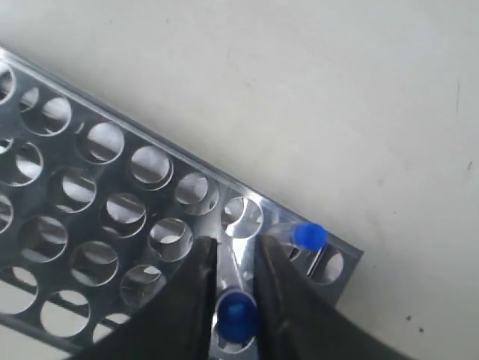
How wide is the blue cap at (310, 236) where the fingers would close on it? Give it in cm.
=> about 1.4 cm
